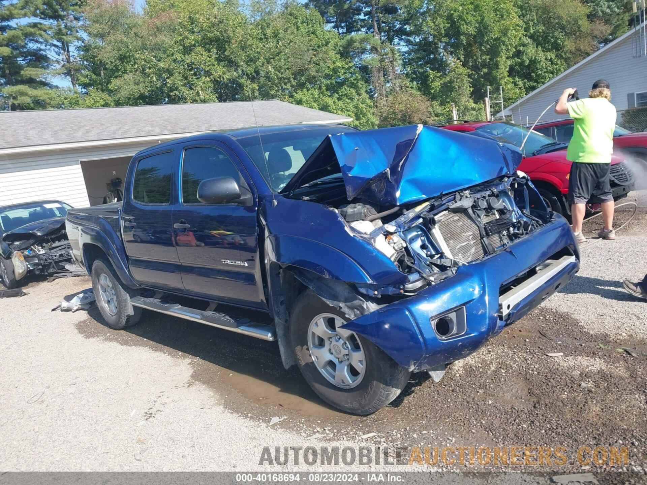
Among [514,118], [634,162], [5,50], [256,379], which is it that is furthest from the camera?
[5,50]

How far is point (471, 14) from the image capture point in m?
35.8

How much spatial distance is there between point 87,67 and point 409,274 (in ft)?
136

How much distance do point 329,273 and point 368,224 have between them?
408 mm

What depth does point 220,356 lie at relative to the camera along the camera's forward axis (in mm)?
5430

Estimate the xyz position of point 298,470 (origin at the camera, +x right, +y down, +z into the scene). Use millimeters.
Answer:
(-156, 1411, 3385)

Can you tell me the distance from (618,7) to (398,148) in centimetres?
5132

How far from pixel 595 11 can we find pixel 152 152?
50.1 metres

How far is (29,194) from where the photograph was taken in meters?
16.0

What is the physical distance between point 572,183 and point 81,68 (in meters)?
40.7

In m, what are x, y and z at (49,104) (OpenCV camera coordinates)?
(-18.30, -9.22, 36.50)

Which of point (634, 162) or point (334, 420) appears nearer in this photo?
point (334, 420)

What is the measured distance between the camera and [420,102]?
30500 millimetres

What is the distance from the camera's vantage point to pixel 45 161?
16203 mm

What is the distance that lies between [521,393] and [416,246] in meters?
1.26

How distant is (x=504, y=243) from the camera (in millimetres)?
4074

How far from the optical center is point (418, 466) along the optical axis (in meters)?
3.22

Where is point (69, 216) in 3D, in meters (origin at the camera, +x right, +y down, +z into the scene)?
(-3.48, -0.35, 7.49)

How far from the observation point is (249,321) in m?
4.60

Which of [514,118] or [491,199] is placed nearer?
[491,199]

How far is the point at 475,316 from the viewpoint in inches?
130

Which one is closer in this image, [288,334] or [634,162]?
[288,334]

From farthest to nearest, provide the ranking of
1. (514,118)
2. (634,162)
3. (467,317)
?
(514,118)
(634,162)
(467,317)
